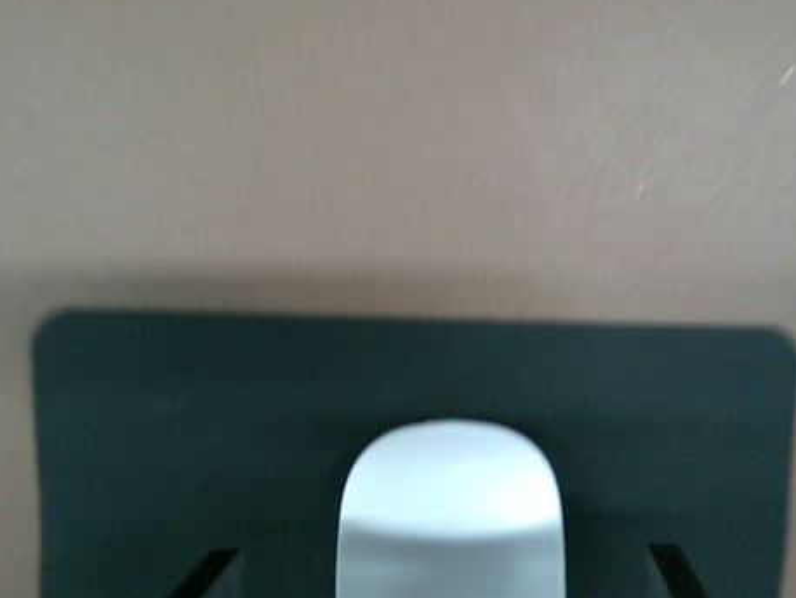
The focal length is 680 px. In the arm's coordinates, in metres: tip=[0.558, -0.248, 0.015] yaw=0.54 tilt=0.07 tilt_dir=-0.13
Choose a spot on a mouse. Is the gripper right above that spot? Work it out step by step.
Mouse: at (449, 584)
Spot straight below the gripper: (450, 541)
Offset right in the image ≈ 0.000 m
Offset up in the image ≈ -0.012 m
Image right, in the arm's axes = (cos(yaw), sin(yaw)) = (cos(0.54), sin(0.54)) = (0.858, 0.514)
Image up, in the arm's axes = (-sin(yaw), cos(yaw)) = (-0.514, 0.858)
Move = offset right * image right + offset up * image up = 0.000 * (0.858, 0.514) + (-0.012) * (-0.514, 0.858) = (0.006, -0.010) m
New position = tip + move = (0.558, -0.248) + (0.006, -0.010) = (0.564, -0.258) m
Length of the move = sqrt(0.006^2 + (-0.010)^2) = 0.012 m
Lined up (within 0.02 m)? 0.012 < 0.02, so yes
